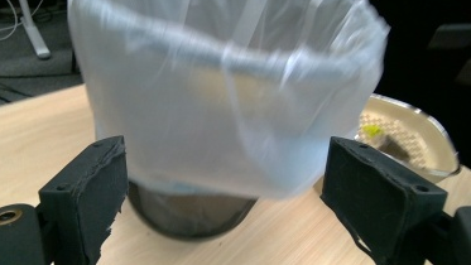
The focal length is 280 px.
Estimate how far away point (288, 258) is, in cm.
35.4
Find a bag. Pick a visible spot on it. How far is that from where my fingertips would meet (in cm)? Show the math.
Where the fingertips would meet: pixel (226, 158), depth ≈ 11.4 cm
Bag: pixel (225, 83), depth ≈ 14.2 cm
Forward = object depth - fingertip depth = 14.2 - 11.4 = 2.8 cm
Right of the fingertips ≈ 0.2 cm
Down from the fingertips ≈ -3.7 cm
Total distance = √(forward² + right² + down²) = √(2.8² + 0.2² + (-3.7)²) = 4.6 cm
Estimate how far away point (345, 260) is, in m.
0.366
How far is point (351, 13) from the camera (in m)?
0.237
